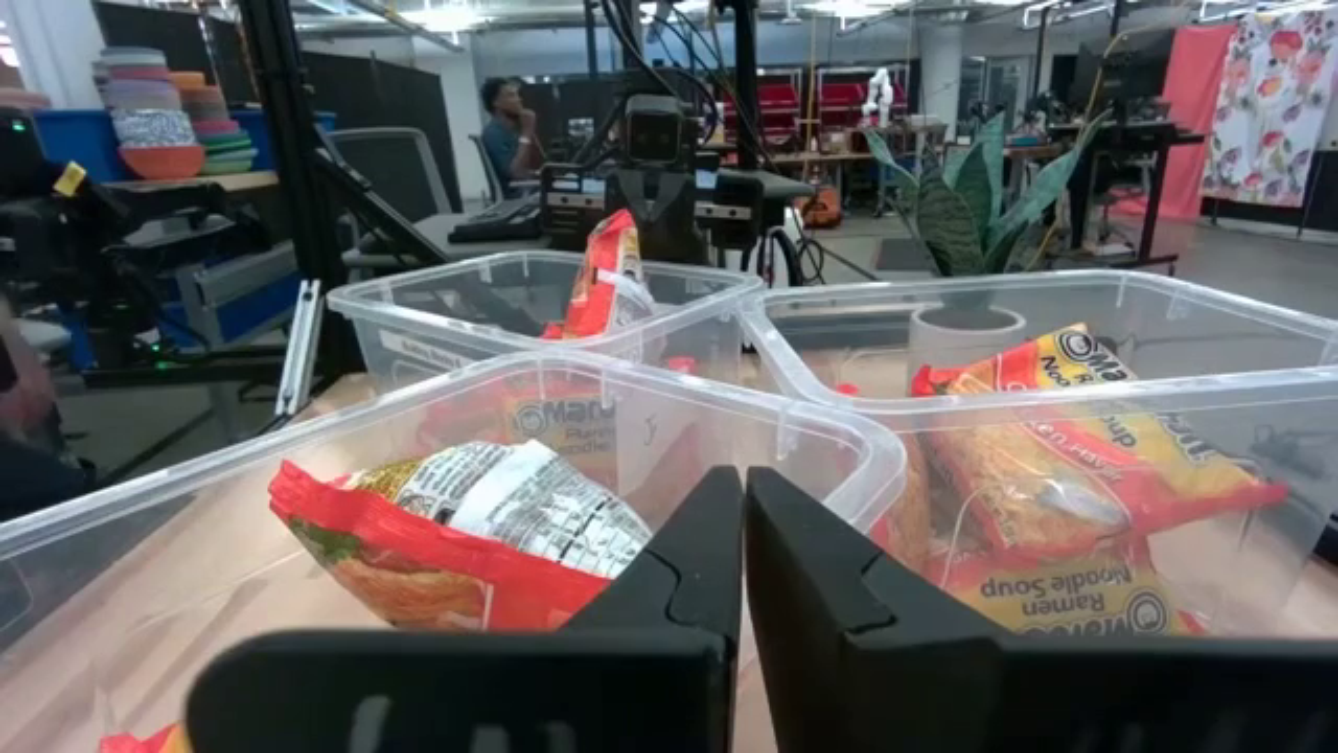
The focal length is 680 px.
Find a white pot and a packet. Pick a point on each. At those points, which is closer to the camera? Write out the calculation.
White pot: pixel (958, 335), depth ≈ 43.2 cm
Packet: pixel (1071, 480), depth ≈ 26.8 cm
Comparison: 26.8 < 43.2
Answer: packet
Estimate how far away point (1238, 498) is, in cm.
27.5
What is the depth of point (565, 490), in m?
0.174
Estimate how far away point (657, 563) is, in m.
0.072
